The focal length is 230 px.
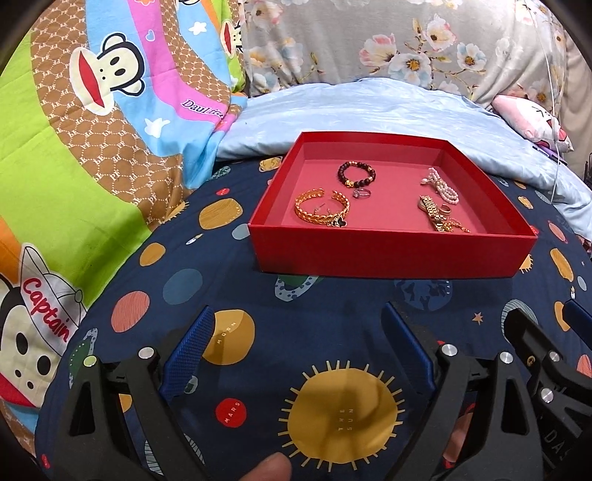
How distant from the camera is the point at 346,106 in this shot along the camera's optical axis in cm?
54.3

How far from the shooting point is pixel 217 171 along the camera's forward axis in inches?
15.03

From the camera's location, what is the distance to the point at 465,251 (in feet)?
0.431

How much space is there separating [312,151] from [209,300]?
0.271 metres

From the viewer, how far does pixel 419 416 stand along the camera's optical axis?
8.6 centimetres

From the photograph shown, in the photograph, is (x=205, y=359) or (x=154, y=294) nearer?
(x=205, y=359)

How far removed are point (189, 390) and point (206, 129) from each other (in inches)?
16.74

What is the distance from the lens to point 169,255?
21.6cm

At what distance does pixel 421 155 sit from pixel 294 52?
0.920m

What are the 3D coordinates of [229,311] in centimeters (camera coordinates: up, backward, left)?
(-5.3, -15.9, 5.0)

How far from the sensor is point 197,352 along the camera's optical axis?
3.48 inches

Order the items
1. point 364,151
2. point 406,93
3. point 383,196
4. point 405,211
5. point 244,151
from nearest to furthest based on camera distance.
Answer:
1. point 405,211
2. point 383,196
3. point 364,151
4. point 244,151
5. point 406,93

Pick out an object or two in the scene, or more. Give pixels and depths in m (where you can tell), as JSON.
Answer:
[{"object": "gold chain bracelet", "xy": [320, 207]}, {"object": "pearl bracelet", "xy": [442, 184]}, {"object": "light blue blanket", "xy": [370, 110], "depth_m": 0.494}, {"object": "small ring", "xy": [362, 192]}, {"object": "dark bead bracelet", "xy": [356, 173]}, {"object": "floral cushion", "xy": [370, 40]}]

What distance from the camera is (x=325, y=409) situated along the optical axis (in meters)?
0.101

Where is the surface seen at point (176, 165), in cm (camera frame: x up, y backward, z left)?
(12.0, -31.5, 19.3)

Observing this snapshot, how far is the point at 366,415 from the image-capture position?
0.094m

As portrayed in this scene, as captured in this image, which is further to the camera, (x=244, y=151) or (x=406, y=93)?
(x=406, y=93)

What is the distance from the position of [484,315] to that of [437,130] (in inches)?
16.28
